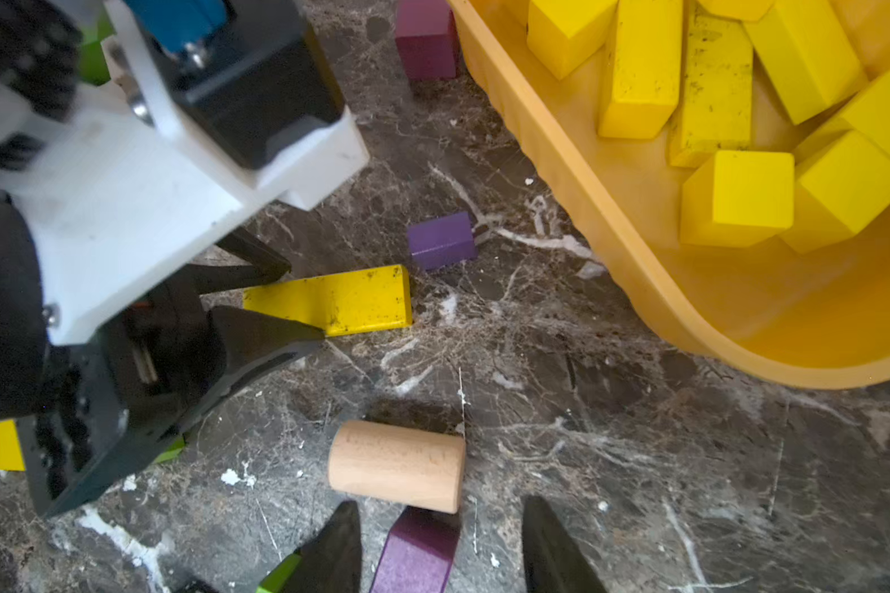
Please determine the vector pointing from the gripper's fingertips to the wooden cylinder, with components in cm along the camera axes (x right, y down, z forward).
(-2.0, 1.6, 7.2)
